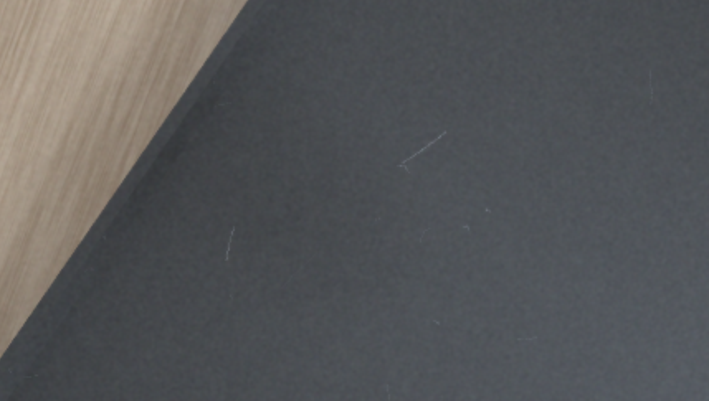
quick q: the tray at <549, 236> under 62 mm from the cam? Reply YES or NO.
NO
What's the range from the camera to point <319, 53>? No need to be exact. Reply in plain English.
Depth: 141 mm.
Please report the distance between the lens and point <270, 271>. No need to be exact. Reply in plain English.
Approximately 143 mm.
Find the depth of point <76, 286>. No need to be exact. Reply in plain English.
Depth: 142 mm.
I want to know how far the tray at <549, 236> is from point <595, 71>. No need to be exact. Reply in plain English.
Just about 37 mm.
